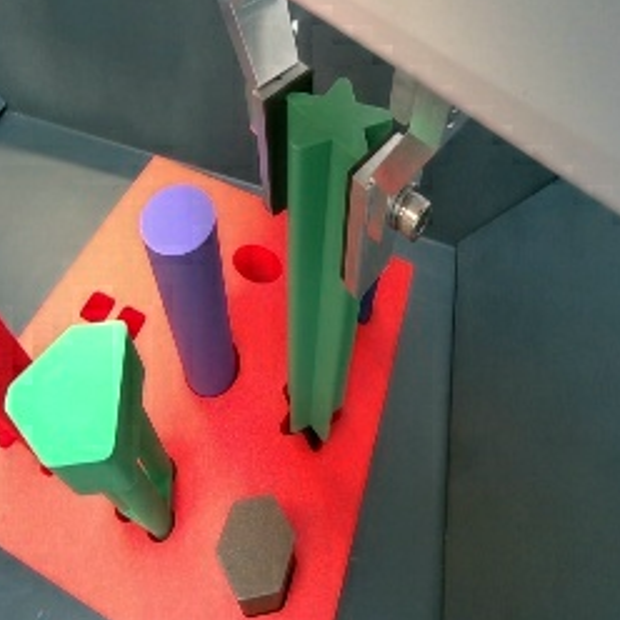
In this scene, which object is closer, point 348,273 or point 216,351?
point 348,273

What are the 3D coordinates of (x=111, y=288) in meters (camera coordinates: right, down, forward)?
(-0.139, -0.011, 0.270)

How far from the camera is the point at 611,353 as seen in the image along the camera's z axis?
234mm

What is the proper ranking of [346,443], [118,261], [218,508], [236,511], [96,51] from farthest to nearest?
[96,51] > [118,261] > [346,443] > [218,508] > [236,511]

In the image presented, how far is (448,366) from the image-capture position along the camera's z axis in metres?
0.32

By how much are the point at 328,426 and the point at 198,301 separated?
0.284 feet

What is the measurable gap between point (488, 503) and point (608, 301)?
0.404 feet

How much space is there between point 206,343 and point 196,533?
0.251 ft

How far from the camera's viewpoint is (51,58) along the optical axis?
0.38 m

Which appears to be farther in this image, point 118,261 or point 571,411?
point 118,261

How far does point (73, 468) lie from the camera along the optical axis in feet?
0.40

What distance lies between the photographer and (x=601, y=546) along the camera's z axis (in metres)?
0.20

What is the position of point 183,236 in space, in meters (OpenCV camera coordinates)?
(-0.053, -0.023, 0.164)

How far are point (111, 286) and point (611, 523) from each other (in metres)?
0.32

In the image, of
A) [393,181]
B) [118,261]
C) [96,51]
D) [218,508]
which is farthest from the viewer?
[96,51]

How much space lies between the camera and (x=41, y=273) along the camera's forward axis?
1.086 feet

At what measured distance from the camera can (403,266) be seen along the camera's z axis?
0.976ft

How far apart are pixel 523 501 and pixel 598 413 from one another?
57mm

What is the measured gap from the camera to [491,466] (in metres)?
0.26

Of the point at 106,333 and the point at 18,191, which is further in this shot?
the point at 18,191

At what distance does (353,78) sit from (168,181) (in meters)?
0.17

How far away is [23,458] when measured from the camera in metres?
0.22

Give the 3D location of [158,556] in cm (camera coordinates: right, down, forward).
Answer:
(-7.8, 9.6, 20.1)
